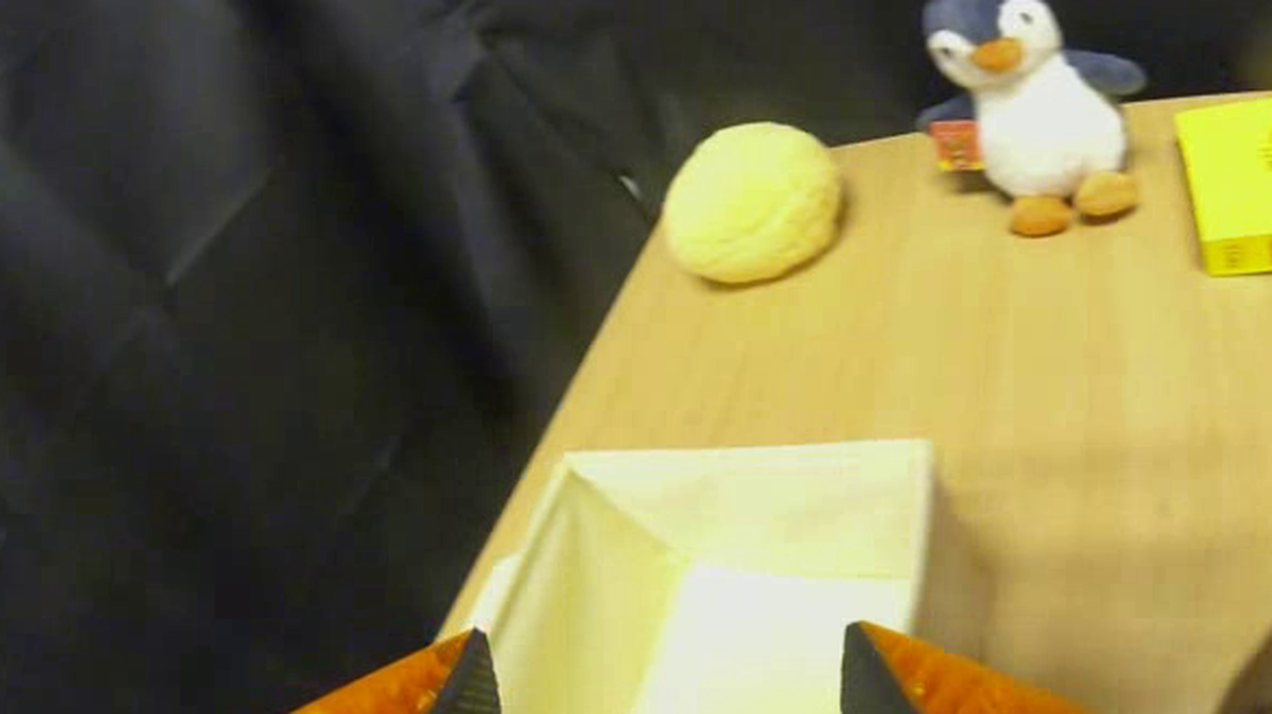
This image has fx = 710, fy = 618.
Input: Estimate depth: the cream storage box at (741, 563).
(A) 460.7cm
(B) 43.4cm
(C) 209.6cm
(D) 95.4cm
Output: B
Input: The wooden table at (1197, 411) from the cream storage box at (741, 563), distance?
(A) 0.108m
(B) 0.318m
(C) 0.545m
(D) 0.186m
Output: B
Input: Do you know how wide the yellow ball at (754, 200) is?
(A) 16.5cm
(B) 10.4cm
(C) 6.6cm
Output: A
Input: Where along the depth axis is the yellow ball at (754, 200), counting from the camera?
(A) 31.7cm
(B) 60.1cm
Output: B
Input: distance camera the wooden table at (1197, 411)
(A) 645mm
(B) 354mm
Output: B
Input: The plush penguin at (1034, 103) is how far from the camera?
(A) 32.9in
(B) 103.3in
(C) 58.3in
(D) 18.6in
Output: D
